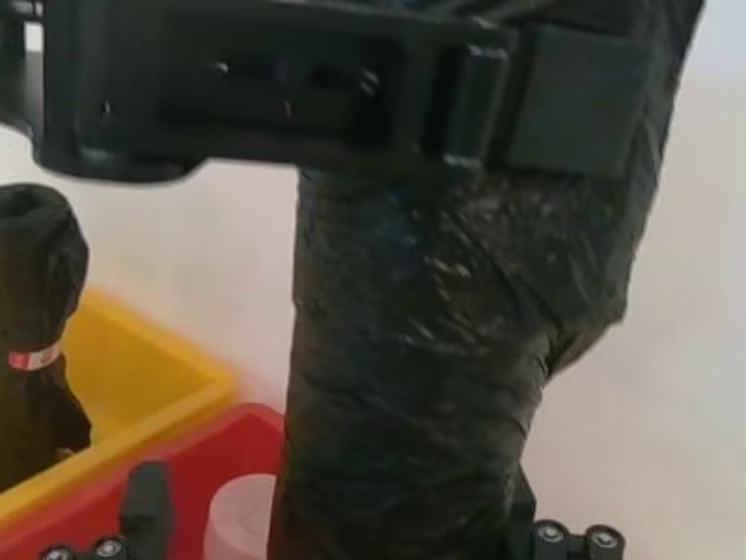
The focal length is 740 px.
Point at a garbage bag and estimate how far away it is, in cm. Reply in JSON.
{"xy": [446, 297], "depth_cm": 10.3}
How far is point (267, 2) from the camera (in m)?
0.086
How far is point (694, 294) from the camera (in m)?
0.279
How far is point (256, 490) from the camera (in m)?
0.303
